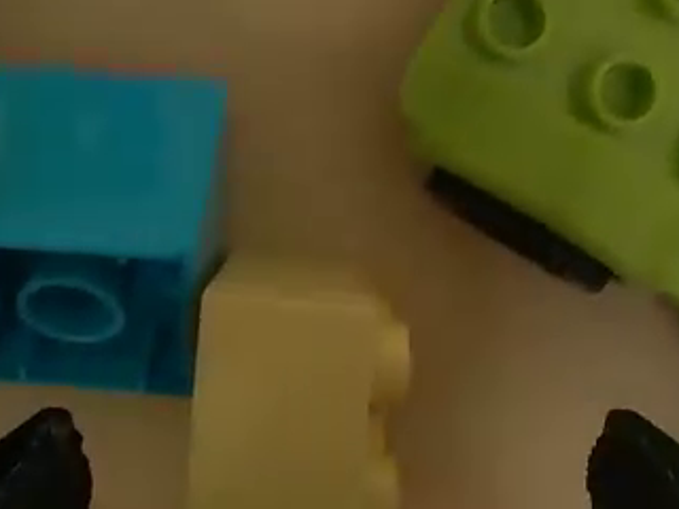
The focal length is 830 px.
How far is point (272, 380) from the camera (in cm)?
9.2
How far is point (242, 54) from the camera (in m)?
0.125
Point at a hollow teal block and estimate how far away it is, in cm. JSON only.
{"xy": [64, 227], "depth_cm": 9.4}
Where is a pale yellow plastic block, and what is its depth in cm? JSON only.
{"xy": [304, 359], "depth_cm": 9.2}
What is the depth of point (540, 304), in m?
0.126
